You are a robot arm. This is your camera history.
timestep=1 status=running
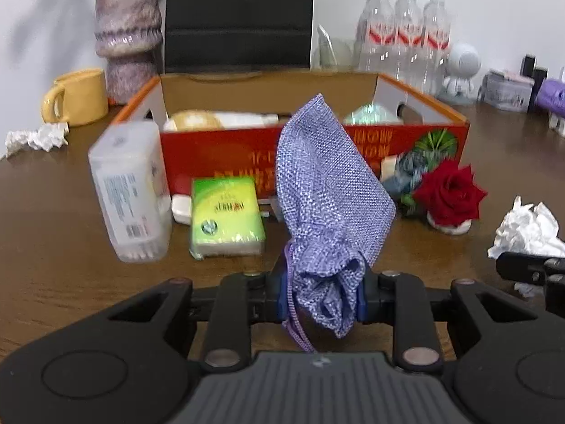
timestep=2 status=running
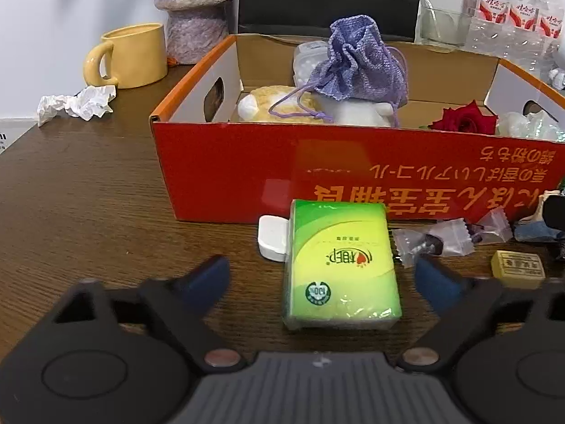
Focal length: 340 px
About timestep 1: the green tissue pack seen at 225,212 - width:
5.0 centimetres.
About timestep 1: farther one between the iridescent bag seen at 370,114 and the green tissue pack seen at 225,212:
The iridescent bag.
